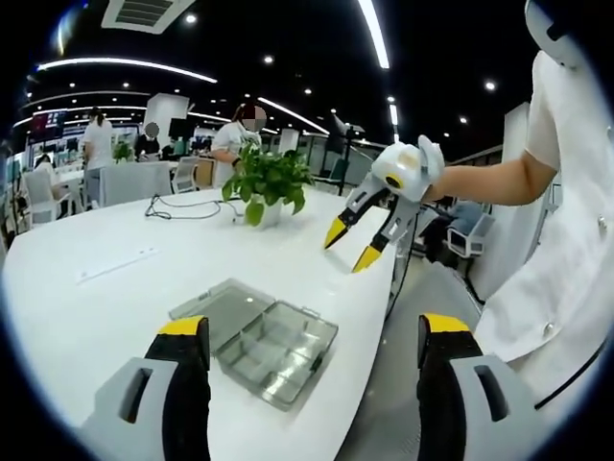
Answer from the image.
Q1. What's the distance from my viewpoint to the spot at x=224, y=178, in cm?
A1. about 141.5 cm

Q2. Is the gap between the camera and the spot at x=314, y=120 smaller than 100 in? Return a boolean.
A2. false

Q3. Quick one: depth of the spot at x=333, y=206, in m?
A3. about 1.406 m

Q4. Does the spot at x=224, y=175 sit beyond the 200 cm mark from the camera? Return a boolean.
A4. false

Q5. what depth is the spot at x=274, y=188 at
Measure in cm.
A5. about 70.1 cm

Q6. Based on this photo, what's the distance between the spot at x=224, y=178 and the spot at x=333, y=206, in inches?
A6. about 33.6 in

